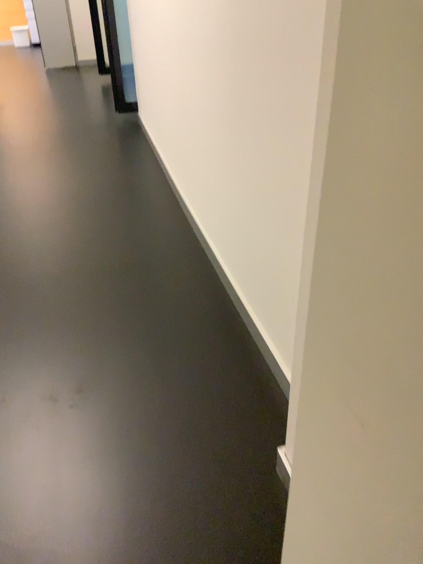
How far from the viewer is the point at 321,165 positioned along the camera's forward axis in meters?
0.58

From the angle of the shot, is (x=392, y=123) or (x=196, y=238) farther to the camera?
(x=196, y=238)

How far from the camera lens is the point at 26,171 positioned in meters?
3.25

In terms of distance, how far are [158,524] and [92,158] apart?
2.81 m

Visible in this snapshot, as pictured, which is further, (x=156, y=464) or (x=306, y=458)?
(x=156, y=464)

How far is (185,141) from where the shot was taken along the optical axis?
2.32 metres

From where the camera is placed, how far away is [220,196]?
185 centimetres

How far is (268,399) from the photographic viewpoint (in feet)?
4.78

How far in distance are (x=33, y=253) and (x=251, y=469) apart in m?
1.55

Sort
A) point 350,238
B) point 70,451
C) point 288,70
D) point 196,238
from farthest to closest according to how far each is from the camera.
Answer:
point 196,238, point 70,451, point 288,70, point 350,238

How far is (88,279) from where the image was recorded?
2.07 metres

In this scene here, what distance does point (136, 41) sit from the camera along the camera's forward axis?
3.34 metres

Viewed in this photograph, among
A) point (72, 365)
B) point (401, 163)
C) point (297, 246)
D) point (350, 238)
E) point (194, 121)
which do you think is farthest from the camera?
point (194, 121)

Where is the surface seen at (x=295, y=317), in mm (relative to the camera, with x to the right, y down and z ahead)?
(213, 104, 1178)

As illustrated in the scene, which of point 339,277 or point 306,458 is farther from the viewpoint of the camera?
point 306,458

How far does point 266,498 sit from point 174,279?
3.51 feet

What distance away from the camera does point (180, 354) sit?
1.65m

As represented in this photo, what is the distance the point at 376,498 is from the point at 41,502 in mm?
981

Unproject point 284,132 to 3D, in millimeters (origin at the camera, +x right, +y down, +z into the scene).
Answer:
(184, -358, 1169)

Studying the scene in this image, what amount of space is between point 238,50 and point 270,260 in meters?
0.64

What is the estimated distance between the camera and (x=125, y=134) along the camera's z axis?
3930 mm

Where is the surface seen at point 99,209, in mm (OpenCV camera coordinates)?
(-638, -381, 2684)

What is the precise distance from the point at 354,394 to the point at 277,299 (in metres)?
0.92
